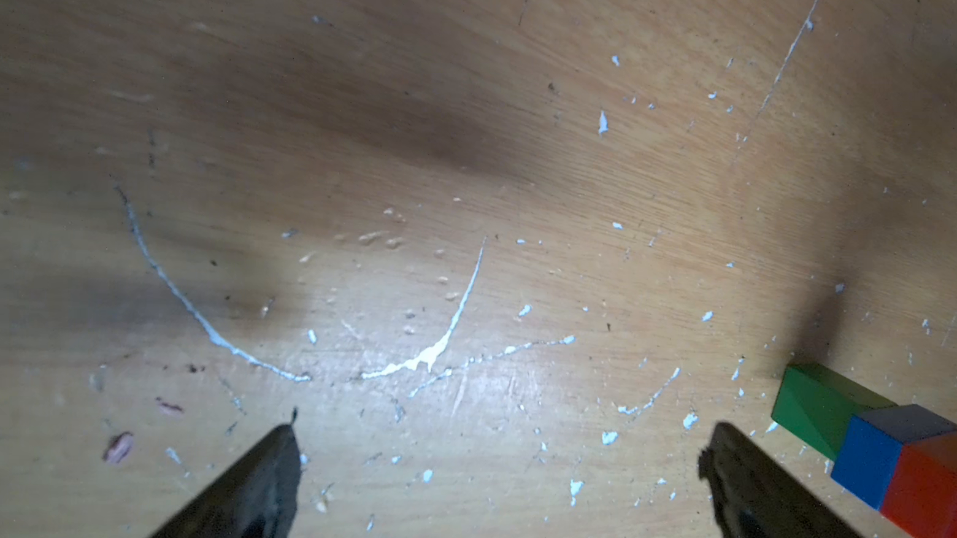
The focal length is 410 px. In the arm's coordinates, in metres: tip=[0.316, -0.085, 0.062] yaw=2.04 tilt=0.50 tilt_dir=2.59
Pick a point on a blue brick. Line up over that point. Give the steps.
Blue brick: pixel (883, 429)
Where the gripper would land: (428, 334)
Offset right in the picture ≈ 0.191 m
Offset up in the picture ≈ -0.060 m
Picture right, in the arm's axes = (cos(yaw), sin(yaw)) = (cos(2.04), sin(2.04)) = (-0.452, 0.892)
Picture up, in the arm's axes = (-sin(yaw), cos(yaw)) = (-0.892, -0.452)
Move = offset right * picture right + offset up * picture up = 0.191 * (-0.452, 0.892) + (-0.060) * (-0.892, -0.452) = (-0.033, 0.197) m
Goal = tip + move = (0.316, -0.085) + (-0.033, 0.197) = (0.283, 0.112) m
Distance to move = sqrt((-0.033)^2 + 0.197^2) = 0.200 m
Lined up before the move (within 0.02 m)? 0.200 >= 0.02, so no
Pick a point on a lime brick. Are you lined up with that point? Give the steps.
Lime brick: pixel (821, 398)
Where the gripper would land: (428, 334)
Offset right in the picture ≈ 0.200 m
Offset up in the picture ≈ -0.066 m
Picture right, in the arm's axes = (cos(yaw), sin(yaw)) = (cos(2.04), sin(2.04)) = (-0.452, 0.892)
Picture up, in the arm's axes = (-sin(yaw), cos(yaw)) = (-0.892, -0.452)
Move = offset right * picture right + offset up * picture up = 0.200 * (-0.452, 0.892) + (-0.066) * (-0.892, -0.452) = (-0.032, 0.208) m
Goal = tip + move = (0.316, -0.085) + (-0.032, 0.208) = (0.284, 0.123) m
Distance to move = sqrt((-0.032)^2 + 0.208^2) = 0.210 m
Lined up (within 0.02 m)? 0.210 >= 0.02, so no
